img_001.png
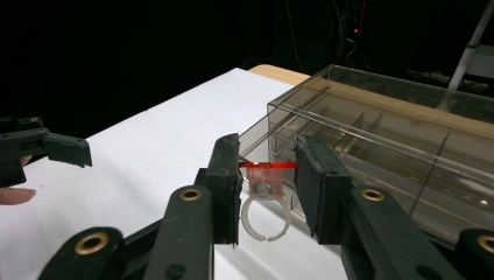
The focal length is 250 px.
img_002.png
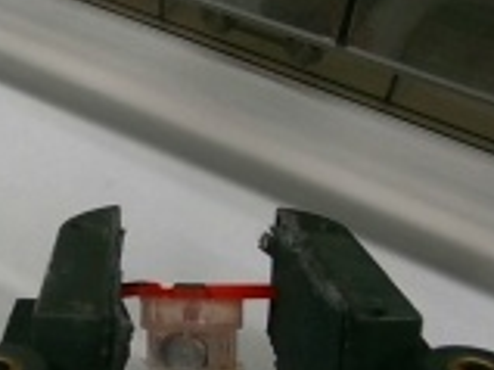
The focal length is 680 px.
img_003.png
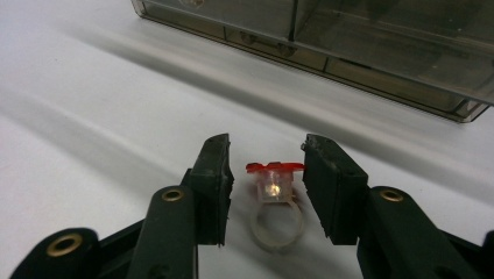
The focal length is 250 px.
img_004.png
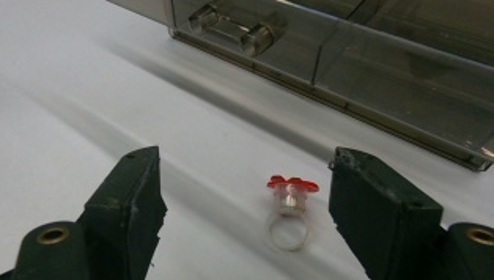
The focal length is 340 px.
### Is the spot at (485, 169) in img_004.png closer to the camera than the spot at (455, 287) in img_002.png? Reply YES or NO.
NO

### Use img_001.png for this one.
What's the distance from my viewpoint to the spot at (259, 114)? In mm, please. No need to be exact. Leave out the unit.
446

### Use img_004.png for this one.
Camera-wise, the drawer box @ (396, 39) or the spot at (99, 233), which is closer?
spot at (99, 233)

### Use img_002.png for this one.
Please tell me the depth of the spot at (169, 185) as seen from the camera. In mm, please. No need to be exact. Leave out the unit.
169

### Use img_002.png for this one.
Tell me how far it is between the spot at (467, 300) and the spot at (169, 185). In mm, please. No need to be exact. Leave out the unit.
73

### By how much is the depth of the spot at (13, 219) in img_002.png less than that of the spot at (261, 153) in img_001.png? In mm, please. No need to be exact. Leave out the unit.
109

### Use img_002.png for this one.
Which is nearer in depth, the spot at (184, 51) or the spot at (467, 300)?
spot at (467, 300)

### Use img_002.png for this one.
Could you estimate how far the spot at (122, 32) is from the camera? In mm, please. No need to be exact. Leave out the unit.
209

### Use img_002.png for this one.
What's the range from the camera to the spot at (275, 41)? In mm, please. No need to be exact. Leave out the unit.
199

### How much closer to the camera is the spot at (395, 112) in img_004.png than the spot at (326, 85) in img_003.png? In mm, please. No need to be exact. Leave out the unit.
34

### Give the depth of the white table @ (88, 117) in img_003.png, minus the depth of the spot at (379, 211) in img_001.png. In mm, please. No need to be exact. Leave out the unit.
80

